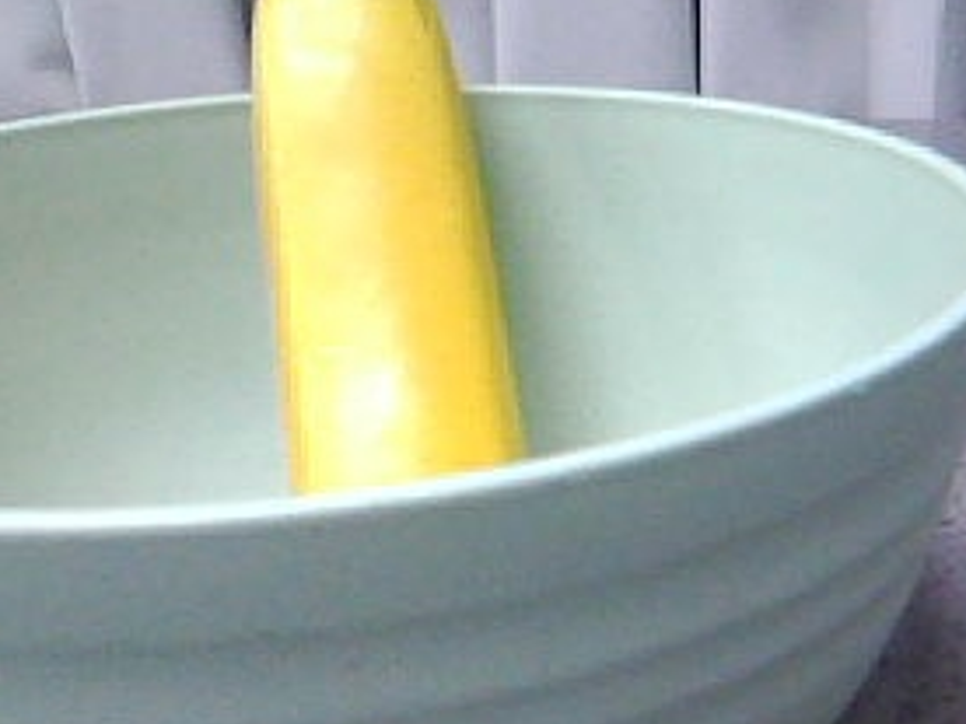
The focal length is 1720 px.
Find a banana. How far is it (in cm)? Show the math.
Pixel: (369, 180)
Edges: (260, 210), (481, 176)
Span in the image = √((481 - 260)² + (210 - 176)²) = 224 px
Actual span ≈ 3.8 cm
Distance = focal length × actual span / span in the image = 1720 × 3.8 / 224 = 29.2 cm
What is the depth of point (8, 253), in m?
0.308
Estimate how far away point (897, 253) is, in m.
0.273
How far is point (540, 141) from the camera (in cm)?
32.6
